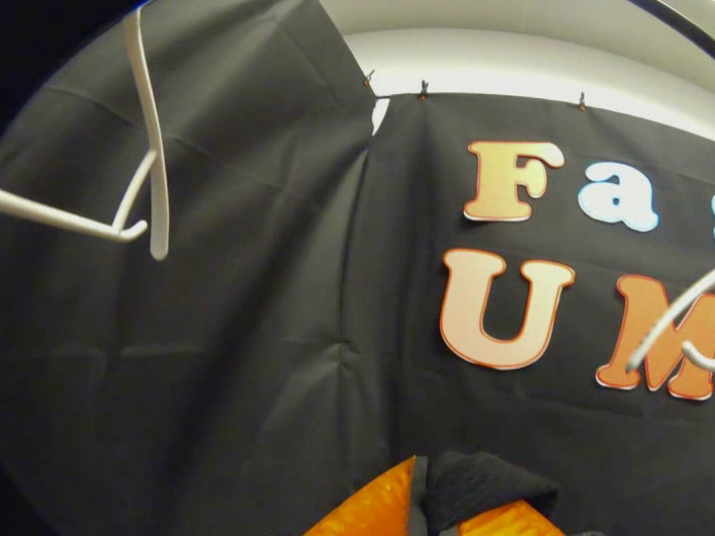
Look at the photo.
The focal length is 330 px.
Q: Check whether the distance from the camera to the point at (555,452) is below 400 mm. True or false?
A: false
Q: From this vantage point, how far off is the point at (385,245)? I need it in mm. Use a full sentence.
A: The point at (385,245) has a depth from the camera of 947 mm.
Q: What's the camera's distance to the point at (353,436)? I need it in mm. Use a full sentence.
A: Relative to the camera, the point at (353,436) sits at a depth of 809 mm.
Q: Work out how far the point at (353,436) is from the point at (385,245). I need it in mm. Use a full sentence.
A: Between the point at (353,436) and the point at (385,245), the distance is 639 mm.
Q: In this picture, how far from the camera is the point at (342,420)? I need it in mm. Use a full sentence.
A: From the lens, the point at (342,420) is about 823 mm away.
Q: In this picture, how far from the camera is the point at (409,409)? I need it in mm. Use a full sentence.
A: The range from the camera to the point at (409,409) is 815 mm.
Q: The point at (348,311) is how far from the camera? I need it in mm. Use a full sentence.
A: The depth of the point at (348,311) is 922 mm.
